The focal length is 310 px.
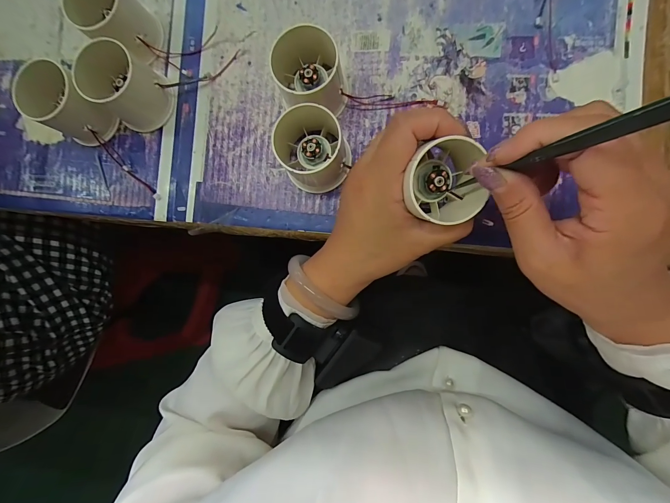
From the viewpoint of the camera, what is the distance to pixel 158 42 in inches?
11.36

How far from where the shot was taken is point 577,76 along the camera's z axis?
0.805 ft

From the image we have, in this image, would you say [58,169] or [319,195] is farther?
[58,169]

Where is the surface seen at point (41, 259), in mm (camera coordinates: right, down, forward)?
(-410, 12, 438)

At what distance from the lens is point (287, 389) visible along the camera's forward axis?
263 mm

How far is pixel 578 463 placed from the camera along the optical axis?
17.5 centimetres

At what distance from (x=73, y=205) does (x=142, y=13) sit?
18.7cm

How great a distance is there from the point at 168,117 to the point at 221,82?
0.192 feet

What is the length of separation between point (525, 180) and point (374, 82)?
16.6cm

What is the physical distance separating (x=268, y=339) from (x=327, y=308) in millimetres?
54

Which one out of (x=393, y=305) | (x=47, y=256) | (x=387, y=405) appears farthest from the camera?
(x=47, y=256)

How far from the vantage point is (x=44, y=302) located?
432 millimetres

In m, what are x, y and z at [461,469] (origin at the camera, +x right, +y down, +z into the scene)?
(0.070, 0.121, 0.174)

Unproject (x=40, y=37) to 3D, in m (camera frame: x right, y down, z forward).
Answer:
(-0.293, -0.213, 0.313)

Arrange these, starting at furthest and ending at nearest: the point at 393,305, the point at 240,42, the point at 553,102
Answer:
1. the point at 393,305
2. the point at 240,42
3. the point at 553,102

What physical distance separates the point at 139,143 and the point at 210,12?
0.137m

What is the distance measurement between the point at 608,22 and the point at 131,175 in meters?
0.419

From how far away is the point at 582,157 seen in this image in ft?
0.425

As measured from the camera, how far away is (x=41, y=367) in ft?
1.481

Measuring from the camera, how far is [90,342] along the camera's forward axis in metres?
0.511

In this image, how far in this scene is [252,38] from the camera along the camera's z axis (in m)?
0.281

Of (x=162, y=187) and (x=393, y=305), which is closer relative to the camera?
(x=162, y=187)
